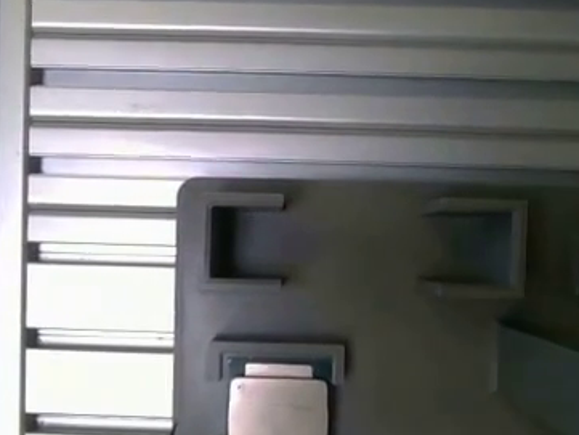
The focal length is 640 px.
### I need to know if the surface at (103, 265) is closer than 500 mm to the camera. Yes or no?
yes

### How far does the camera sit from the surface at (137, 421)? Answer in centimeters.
28.4 cm

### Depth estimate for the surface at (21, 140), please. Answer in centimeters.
28.7 cm

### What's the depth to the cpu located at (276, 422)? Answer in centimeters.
26.2 cm

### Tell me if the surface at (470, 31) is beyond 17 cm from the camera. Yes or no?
yes

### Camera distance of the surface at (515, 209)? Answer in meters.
0.244 m

